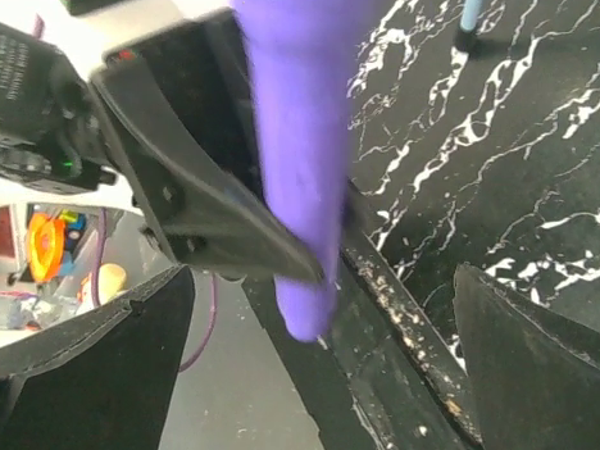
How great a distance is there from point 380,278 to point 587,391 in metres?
0.389

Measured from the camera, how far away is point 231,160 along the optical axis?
257 millimetres

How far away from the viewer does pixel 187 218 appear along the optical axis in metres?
0.232

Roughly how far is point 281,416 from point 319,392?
56 millimetres

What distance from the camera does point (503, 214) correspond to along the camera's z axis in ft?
1.247

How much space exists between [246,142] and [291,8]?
12.8cm

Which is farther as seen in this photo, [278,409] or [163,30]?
[278,409]

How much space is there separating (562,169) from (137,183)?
0.294 meters

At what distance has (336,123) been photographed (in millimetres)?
172

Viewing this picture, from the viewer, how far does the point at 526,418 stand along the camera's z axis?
0.095m

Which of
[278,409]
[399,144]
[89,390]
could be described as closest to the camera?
[89,390]

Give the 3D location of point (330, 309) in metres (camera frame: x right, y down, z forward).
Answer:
(0.016, 0.044, 0.262)

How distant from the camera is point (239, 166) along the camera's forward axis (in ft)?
0.855

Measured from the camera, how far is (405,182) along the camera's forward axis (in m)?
0.449

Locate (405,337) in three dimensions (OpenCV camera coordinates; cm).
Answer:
(9.1, 9.7, 42.9)

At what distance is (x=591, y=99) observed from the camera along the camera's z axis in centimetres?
34.8

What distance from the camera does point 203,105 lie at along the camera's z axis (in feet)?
0.780

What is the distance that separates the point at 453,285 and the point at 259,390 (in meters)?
0.242

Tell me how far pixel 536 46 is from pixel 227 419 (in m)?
0.473

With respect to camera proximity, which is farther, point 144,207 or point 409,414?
point 409,414

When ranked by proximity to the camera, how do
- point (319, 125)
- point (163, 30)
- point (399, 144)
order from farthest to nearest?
point (399, 144), point (163, 30), point (319, 125)

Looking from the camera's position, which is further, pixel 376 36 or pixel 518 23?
pixel 376 36

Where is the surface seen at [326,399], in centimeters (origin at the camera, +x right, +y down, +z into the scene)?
(2.5, 16.0, 46.6)
